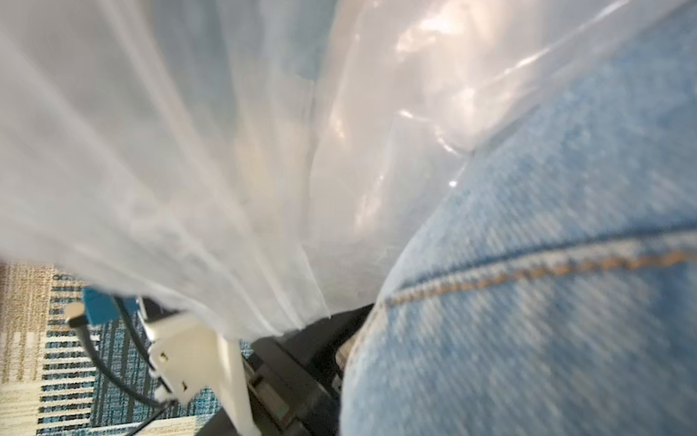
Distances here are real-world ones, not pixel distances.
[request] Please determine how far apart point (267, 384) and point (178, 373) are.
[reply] approx. 0.038 m
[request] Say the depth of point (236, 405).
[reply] approx. 0.187 m
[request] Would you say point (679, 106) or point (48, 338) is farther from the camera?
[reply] point (48, 338)
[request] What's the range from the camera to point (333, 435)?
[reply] approx. 0.188 m
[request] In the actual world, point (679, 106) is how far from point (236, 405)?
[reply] approx. 0.186 m
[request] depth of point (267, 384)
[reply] approx. 0.200 m
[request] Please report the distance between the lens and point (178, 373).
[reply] approx. 0.186 m
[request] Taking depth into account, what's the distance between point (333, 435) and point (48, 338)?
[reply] approx. 0.594 m
